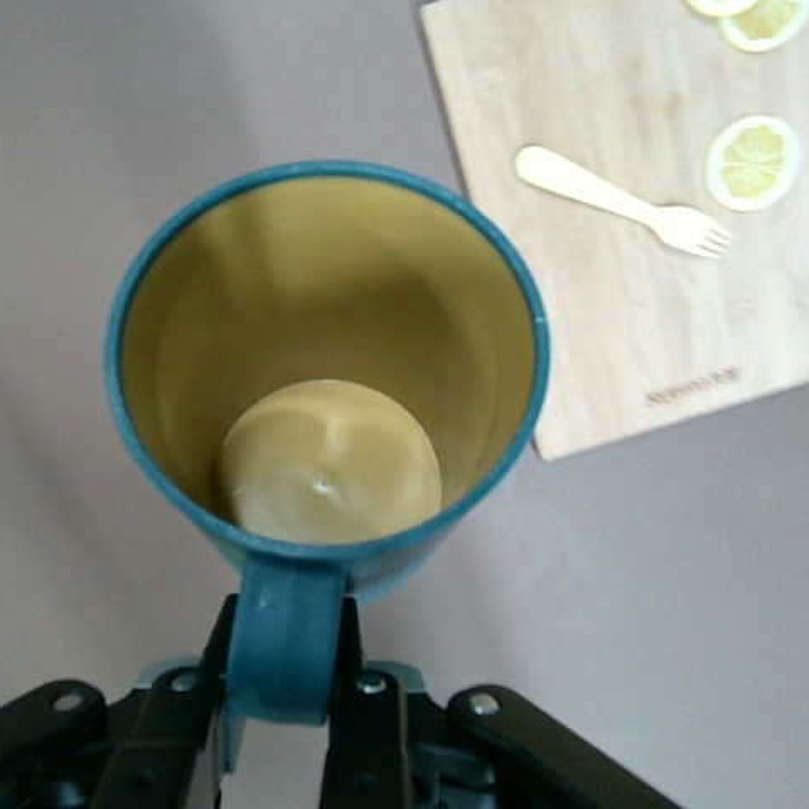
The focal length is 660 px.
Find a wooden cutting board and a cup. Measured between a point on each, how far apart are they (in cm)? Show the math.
Wooden cutting board: pixel (669, 336), depth ~ 47.4 cm
Cup: pixel (317, 273), depth ~ 16.4 cm
Offset across the image ~ 25.1 cm
Depth offset = 47.4 - 16.4 = 31.0 cm
Total distance = sqrt(offset across the image**2 + depth offset**2) = sqrt(25.1**2 + 31.0**2) = 39.9 cm
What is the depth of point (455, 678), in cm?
58.2
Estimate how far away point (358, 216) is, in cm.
14.7
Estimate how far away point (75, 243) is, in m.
0.471
